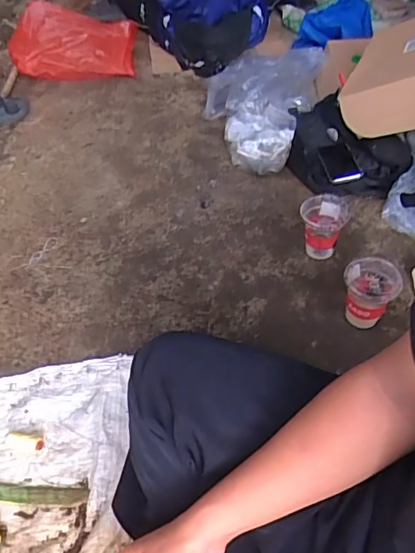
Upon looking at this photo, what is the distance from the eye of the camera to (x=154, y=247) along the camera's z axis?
3.552ft

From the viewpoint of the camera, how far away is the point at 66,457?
2.554ft

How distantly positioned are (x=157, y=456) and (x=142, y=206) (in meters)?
0.746

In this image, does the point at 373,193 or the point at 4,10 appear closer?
the point at 373,193

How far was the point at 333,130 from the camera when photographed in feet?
4.337

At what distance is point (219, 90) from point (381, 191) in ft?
1.858

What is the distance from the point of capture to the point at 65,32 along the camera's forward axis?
5.146ft

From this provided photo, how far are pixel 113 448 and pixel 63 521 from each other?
4.69 inches

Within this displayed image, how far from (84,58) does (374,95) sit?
98.0 centimetres

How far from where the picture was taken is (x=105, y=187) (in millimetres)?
1253

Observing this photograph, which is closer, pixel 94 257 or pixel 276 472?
pixel 276 472

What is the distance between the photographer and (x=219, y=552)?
0.509 meters

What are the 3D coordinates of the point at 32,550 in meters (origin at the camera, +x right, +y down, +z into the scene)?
(-0.242, 0.378, 0.694)

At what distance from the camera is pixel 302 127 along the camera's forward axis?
1.286 meters

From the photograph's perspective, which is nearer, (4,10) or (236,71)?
(236,71)

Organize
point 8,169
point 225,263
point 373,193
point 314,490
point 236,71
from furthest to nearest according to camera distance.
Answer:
point 236,71 > point 8,169 > point 373,193 > point 225,263 > point 314,490

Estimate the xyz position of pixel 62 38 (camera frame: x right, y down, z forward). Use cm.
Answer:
(-46.2, -76.0, 156.6)

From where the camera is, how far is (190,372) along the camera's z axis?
55.6cm

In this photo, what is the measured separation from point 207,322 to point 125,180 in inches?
20.25

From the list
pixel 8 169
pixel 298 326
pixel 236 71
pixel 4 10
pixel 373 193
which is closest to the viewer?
pixel 298 326

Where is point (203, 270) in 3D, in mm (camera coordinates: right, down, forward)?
(-8, -14, 1042)

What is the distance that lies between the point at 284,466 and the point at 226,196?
0.811 meters

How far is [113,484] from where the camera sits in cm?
74.8
